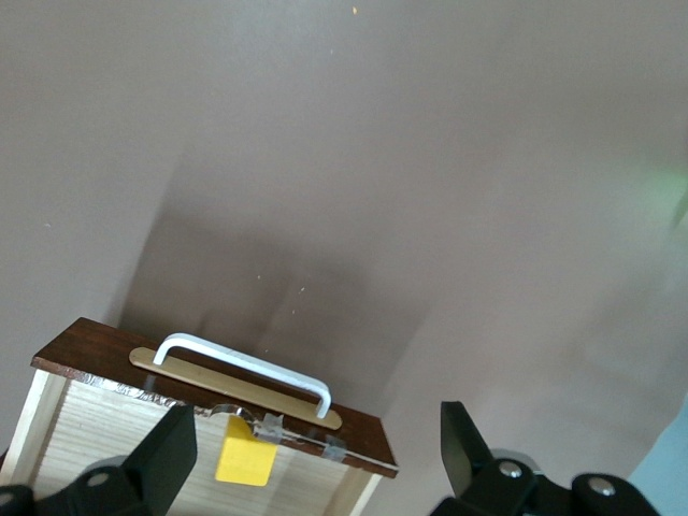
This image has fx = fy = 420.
**what is distance of the spot at <595, 30> to the camera
Answer in cm.**
45.5

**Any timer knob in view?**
No.

**Say the depth of the spot at <347, 356>. Answer in cm.**
55.3

**Tell me how much more distant the spot at <233, 317> is than the yellow block at <245, 466>. Answer in cm. Answer "can't see it" if you can't see it.**
13.4

